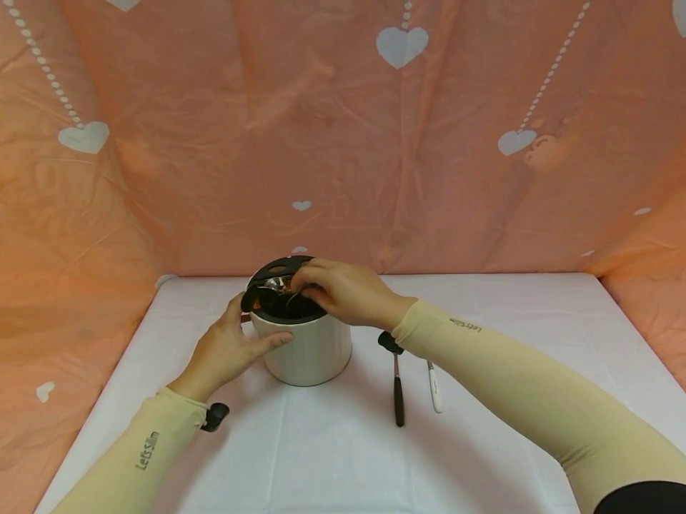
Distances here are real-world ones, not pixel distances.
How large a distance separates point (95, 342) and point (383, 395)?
1.642 ft

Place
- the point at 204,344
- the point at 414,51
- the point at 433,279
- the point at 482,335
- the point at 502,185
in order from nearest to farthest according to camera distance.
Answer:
the point at 482,335, the point at 414,51, the point at 204,344, the point at 502,185, the point at 433,279

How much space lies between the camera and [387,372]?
0.610 metres

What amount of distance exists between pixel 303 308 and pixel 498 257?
0.486 metres

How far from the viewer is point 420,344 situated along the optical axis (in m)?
0.369

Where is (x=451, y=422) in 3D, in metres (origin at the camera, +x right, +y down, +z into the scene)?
(0.174, 0.296, 0.536)

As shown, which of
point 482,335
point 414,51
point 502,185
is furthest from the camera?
point 502,185

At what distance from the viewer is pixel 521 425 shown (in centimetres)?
31.6

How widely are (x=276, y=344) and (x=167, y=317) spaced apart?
37.1cm

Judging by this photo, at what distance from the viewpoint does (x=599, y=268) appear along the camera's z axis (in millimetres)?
763

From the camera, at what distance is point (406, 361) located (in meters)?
0.627

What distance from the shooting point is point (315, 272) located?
1.392ft

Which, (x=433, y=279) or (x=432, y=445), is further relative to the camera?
(x=433, y=279)

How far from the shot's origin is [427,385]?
0.588m

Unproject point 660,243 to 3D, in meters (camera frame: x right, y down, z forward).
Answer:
(0.624, -0.030, 0.634)

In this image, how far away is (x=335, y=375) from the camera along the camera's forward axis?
1.980 feet

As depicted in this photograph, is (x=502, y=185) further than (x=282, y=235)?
No

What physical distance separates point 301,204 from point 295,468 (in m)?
0.454

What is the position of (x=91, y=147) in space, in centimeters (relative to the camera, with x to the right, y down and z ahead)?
(-35.3, -17.1, 49.3)

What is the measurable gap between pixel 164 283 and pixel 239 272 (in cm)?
17.1

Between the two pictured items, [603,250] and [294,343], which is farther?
[603,250]

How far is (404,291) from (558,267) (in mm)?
380

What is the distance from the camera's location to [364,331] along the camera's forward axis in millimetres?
678
